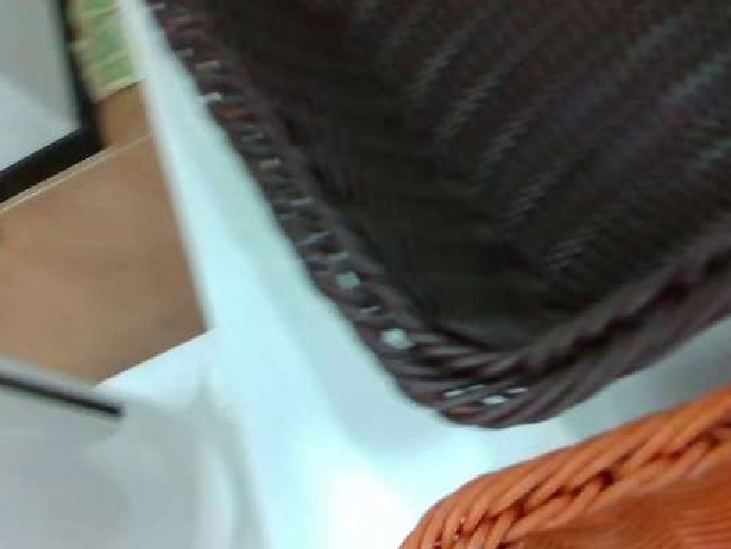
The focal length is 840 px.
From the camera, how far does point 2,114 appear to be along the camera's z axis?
1.07m

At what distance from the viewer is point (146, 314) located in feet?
3.38

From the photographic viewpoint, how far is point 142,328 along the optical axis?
40.49 inches

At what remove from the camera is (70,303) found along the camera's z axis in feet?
3.55

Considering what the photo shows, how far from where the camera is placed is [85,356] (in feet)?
3.45

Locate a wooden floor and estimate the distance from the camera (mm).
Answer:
(77,263), 1094 mm

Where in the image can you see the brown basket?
(409, 346)

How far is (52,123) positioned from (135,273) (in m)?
0.23

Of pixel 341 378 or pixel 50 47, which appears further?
pixel 50 47

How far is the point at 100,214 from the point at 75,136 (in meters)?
0.12

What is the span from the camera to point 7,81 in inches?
40.69

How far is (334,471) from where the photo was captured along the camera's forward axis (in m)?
0.29

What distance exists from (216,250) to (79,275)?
2.641 feet

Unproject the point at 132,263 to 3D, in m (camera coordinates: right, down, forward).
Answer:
(-0.287, -0.014, 1.060)

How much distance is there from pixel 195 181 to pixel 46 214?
850 mm

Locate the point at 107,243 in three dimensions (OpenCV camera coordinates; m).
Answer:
(-0.324, -0.039, 1.083)

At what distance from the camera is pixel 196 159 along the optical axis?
358 millimetres

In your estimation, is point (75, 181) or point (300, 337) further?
point (75, 181)
